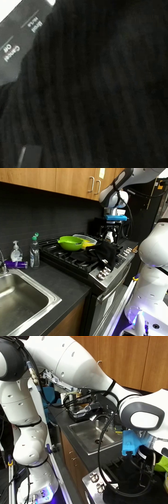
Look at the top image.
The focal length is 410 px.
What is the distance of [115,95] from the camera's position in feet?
0.755

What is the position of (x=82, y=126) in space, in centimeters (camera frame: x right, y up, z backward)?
(-0.1, -2.3, -22.4)

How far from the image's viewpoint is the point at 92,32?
0.242m

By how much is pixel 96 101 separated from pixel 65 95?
0.017 meters

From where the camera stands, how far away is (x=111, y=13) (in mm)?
250

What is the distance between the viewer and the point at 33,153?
14.5 centimetres

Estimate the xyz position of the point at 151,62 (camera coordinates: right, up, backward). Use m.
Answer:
(0.039, 0.012, -0.240)

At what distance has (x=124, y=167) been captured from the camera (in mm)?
219

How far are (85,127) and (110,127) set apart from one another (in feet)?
0.044

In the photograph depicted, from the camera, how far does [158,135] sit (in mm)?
225

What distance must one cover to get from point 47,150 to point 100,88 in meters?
0.045

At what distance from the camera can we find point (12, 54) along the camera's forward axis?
344 mm

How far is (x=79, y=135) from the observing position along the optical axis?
22.3cm

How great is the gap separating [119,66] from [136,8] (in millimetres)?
42

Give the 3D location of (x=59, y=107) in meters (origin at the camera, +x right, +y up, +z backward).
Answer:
(-0.014, -0.013, -0.227)

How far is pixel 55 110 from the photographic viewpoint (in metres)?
0.226
